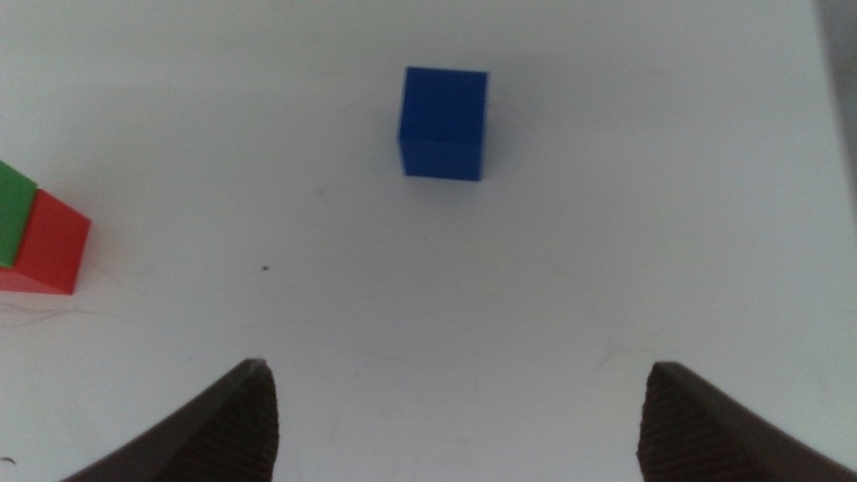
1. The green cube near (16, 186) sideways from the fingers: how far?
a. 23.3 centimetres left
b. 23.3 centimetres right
a
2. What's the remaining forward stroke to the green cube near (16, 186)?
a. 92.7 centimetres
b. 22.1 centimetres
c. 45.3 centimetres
b
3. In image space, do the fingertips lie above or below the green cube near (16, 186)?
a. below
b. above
a
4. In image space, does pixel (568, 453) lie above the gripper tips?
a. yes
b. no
b
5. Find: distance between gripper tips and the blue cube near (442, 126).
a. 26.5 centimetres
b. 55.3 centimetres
a
